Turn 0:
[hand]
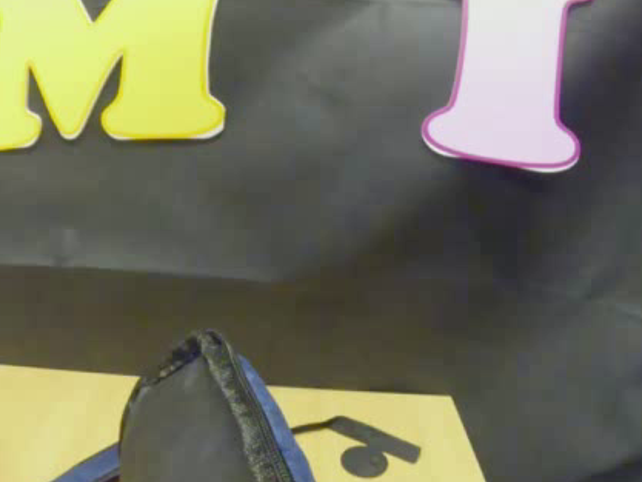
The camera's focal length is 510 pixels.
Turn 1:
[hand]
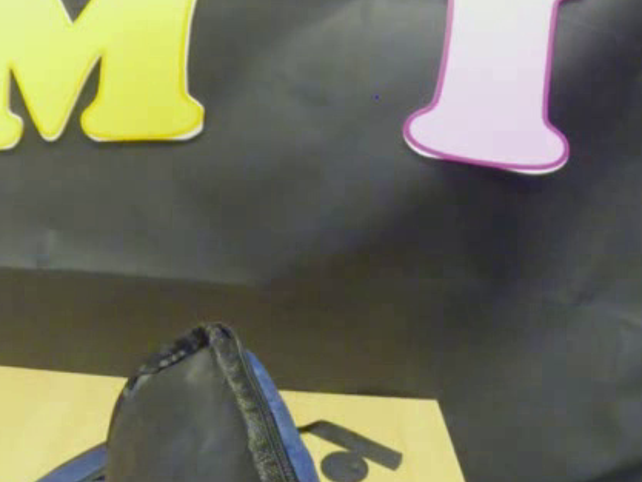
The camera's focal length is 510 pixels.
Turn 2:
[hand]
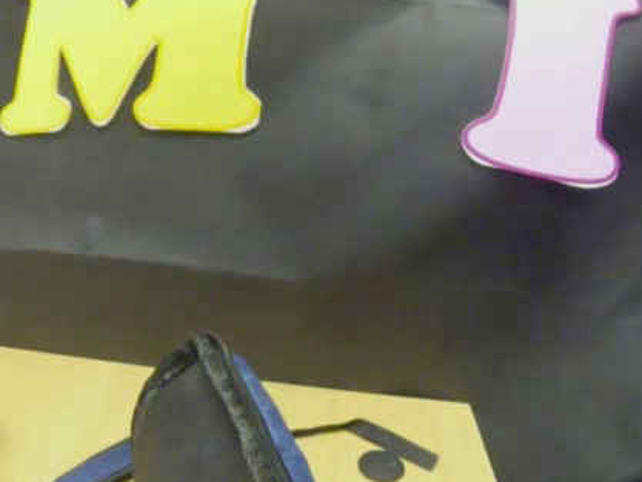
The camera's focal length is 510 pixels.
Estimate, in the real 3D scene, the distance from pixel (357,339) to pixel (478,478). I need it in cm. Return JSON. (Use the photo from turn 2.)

{"value_cm": 24.7}

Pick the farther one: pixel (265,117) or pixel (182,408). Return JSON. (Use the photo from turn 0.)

{"value": "pixel (265,117)"}

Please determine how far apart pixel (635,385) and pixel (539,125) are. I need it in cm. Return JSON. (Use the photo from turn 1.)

{"value_cm": 40.1}

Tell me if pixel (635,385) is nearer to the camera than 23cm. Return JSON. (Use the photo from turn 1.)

{"value": false}

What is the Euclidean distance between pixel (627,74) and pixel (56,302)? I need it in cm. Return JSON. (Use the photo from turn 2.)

{"value_cm": 78.0}

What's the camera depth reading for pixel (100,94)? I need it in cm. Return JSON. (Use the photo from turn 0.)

{"value_cm": 56.4}

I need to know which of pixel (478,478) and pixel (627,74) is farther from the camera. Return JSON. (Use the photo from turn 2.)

{"value": "pixel (478,478)"}

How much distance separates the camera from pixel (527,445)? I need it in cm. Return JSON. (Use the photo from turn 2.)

{"value_cm": 63.7}

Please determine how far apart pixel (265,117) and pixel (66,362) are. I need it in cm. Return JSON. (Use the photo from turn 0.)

{"value_cm": 49.0}

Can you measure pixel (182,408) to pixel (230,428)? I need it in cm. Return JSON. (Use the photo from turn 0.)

{"value_cm": 2.9}

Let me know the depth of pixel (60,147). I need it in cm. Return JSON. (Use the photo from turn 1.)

{"value_cm": 56.9}

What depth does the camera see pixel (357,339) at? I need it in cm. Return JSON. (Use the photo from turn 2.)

{"value_cm": 62.8}

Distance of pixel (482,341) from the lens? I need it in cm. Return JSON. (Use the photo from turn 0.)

{"value_cm": 61.0}

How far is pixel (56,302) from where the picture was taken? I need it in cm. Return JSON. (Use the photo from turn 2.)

{"value_cm": 66.6}

